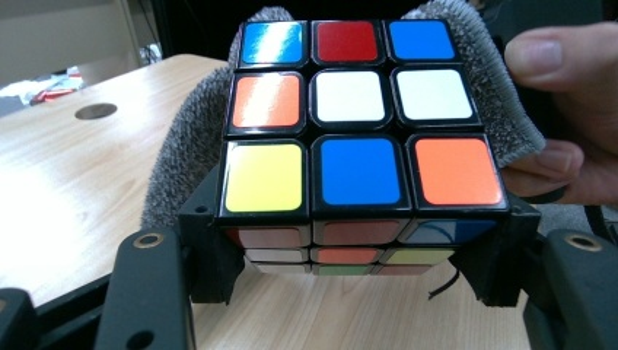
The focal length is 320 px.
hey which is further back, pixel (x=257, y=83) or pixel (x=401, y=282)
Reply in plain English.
Pixel (x=401, y=282) sits farther back.
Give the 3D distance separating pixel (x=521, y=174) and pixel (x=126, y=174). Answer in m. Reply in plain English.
approx 0.323 metres
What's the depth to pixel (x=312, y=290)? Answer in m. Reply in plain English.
Estimated at 0.215 metres.
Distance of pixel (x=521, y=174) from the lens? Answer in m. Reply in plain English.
0.164 metres or so.
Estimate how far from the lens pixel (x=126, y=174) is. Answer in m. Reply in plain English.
I'd estimate 0.308 metres.
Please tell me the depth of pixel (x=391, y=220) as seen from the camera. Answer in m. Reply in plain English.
Depth: 0.068 metres.
